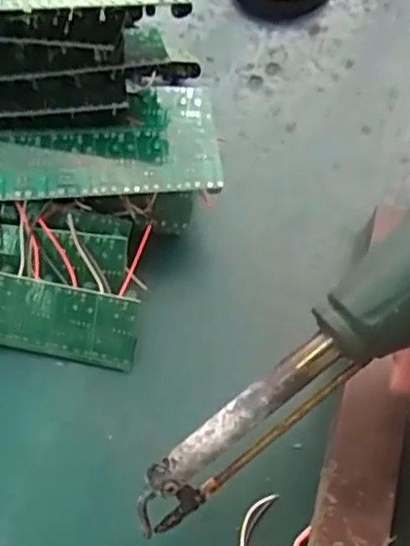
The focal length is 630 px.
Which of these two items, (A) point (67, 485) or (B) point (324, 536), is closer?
(B) point (324, 536)

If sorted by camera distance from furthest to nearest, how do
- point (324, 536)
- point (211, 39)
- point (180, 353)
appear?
point (211, 39) → point (180, 353) → point (324, 536)

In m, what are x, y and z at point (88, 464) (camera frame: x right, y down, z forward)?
(-0.057, 0.093, 0.291)

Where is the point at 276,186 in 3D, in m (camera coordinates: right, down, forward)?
(0.038, -0.046, 0.379)

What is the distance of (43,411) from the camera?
299 millimetres

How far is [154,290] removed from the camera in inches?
13.31

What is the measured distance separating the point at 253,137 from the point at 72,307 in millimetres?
155

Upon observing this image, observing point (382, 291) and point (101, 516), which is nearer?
point (382, 291)

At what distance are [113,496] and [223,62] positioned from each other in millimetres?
267

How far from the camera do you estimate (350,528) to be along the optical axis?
0.846 feet

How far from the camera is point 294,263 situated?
359 millimetres

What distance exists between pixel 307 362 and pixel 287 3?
0.28m

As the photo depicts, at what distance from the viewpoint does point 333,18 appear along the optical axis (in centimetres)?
42.9

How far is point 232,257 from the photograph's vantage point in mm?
355

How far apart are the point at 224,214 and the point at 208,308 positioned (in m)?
0.06

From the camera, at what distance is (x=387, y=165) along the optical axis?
0.39 m

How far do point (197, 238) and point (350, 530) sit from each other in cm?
17.3

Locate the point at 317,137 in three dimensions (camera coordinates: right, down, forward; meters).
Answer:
(0.062, -0.073, 0.394)

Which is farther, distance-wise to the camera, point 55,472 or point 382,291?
point 55,472

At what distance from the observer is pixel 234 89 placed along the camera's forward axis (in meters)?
0.41

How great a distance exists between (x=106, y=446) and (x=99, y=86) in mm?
178

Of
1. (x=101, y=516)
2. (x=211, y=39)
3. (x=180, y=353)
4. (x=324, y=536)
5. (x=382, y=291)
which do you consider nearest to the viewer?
(x=382, y=291)

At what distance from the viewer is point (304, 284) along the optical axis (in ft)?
1.16
